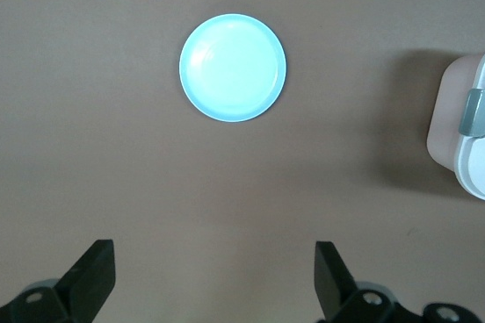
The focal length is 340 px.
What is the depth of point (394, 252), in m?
0.655
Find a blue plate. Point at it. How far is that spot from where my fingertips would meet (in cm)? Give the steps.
Where the fingertips would meet: pixel (214, 260), depth: about 16.4 cm
Blue plate: pixel (234, 57), depth: about 60.1 cm
Ahead = object depth - fingertip depth = 60.1 - 16.4 = 43.7 cm
Right of the fingertips: about 0.8 cm
Down from the fingertips: about -19.4 cm
Distance = sqrt(ahead^2 + right^2 + down^2) = sqrt(43.7^2 + 0.8^2 + (-19.4)^2) = 47.8 cm
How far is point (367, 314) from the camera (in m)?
0.098
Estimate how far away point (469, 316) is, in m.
0.096
